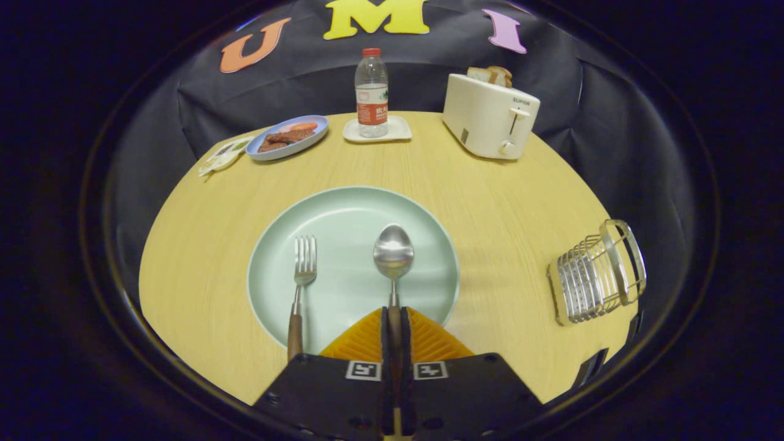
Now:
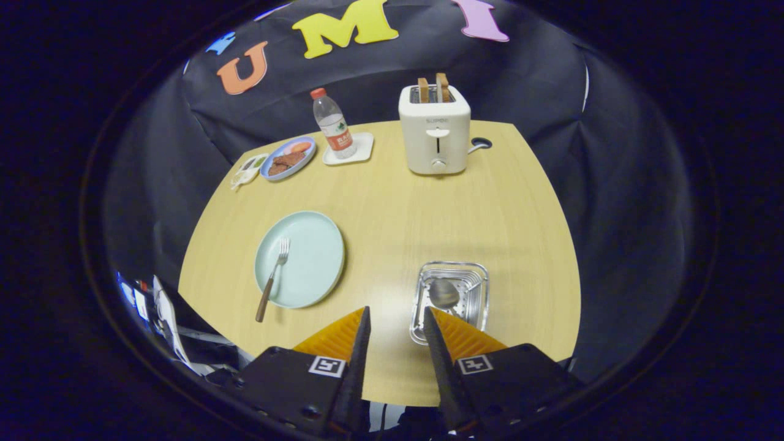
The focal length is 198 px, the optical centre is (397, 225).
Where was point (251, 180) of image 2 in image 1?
[229, 165]
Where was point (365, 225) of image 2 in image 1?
[449, 210]
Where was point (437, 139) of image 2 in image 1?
[514, 120]
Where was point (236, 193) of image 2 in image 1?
[206, 181]
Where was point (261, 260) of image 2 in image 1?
[258, 279]
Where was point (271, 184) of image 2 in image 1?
[262, 166]
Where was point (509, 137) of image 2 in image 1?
[530, 137]
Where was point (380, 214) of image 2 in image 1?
[462, 198]
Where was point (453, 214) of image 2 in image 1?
[535, 199]
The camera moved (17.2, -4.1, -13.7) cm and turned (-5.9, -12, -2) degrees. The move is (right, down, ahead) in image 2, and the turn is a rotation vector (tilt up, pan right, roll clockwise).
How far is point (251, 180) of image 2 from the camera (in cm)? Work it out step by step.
In image 1: (229, 165)
Lens distortion: too large to triangulate
Depth by eye ≈ 53.0 cm
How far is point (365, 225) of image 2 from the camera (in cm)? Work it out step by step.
In image 1: (449, 210)
Lens distortion: small
Without the rotation = (449, 210) rotated by (5.9, 12, 2) degrees = (499, 190)
Disparity in x = 499 − 365 = 134 px
Pixels from centre = 499 − 397 = 102 px
Depth = (focal length × move right − pixels from centre × move ahead) / disparity = (198 × 17.2 − 102 × (-13.7)) / 134 = (3405.6 − (-1397.4)) / 134 = 4803 / 134 = 35.8 cm
